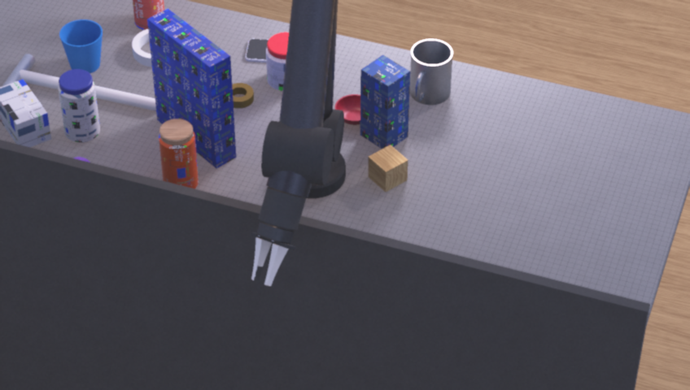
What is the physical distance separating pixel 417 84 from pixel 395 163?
21.8 centimetres

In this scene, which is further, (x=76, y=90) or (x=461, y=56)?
(x=461, y=56)

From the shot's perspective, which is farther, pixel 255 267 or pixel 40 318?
pixel 40 318

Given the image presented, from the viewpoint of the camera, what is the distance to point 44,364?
377.3 centimetres

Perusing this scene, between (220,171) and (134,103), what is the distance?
26.5cm

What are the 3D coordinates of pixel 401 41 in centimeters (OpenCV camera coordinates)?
(15.5, -42.2, 485.2)

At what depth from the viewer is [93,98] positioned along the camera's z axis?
352.2 centimetres

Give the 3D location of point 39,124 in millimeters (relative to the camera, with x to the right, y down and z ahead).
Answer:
(-612, -141, 3547)

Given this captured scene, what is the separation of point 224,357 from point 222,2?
66.14 inches

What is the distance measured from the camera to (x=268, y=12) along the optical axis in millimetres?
4941

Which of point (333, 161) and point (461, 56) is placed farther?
point (461, 56)

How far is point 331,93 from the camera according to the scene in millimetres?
3365

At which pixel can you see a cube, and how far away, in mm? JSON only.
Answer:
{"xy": [387, 168], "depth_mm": 3448}

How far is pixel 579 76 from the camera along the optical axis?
4.744 meters

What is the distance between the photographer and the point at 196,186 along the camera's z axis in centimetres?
348.1

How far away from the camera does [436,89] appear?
11.937 feet

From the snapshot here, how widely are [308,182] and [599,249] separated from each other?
2.048 feet

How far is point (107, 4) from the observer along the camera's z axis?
3.906 m
